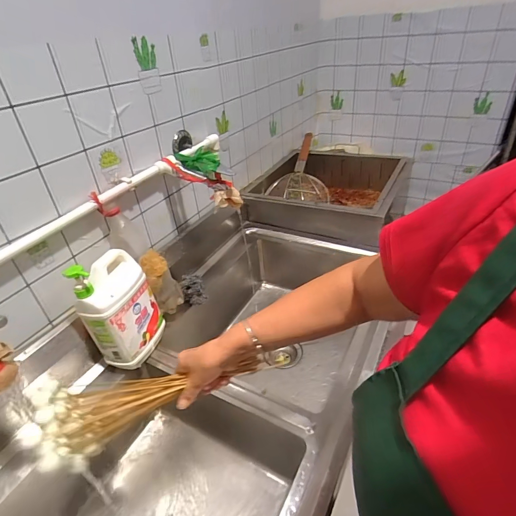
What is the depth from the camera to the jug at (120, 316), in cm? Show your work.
Edge pixels: (95, 261), (140, 366)
Real span across the view ≈ 23.7 cm
Apparent span = √((140 − 95)² + (366 − 261)²) = 114 px
Focal length ≈ 340 px
Distance = focal length × real span ÷ apparent span = 340 × 23.7 ÷ 114 = 70.7 cm
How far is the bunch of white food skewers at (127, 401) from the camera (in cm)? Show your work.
Edge pixels: (25, 392), (259, 367)
Real span across the view ≈ 37.1 cm
Apparent span = √((259 − 25)² + (392 − 367)²) = 235 px
Distance = focal length × real span ÷ apparent span = 340 × 37.1 ÷ 235 = 53.7 cm
